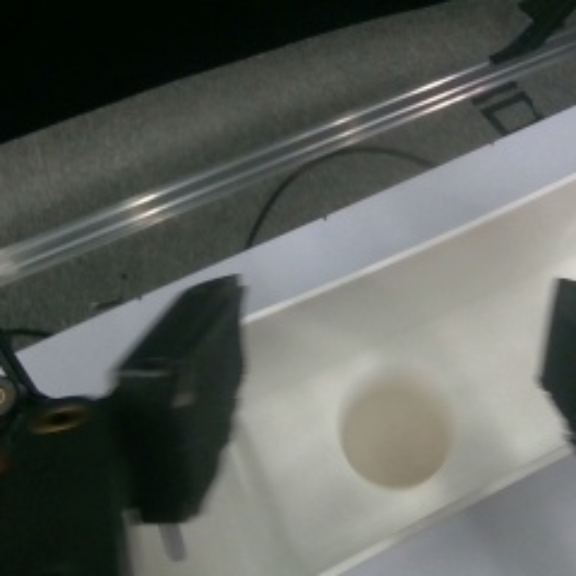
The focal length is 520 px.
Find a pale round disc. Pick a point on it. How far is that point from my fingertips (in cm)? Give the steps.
Where the fingertips would meet: at (383, 317), depth ≈ 11.2 cm
Pale round disc: at (394, 433), depth ≈ 27.3 cm
Ahead = object depth - fingertip depth = 27.3 - 11.2 = 16.1 cm
Right of the fingertips ≈ 1.9 cm
Down from the fingertips ≈ 7.0 cm
Total distance = √(ahead² + right² + down²) = √(16.1² + 1.9² + 7.0²) = 17.7 cm
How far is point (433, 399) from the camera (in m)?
0.278
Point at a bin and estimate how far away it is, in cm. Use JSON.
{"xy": [505, 313], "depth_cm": 29.2}
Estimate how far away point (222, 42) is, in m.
1.127
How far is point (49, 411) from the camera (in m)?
0.070
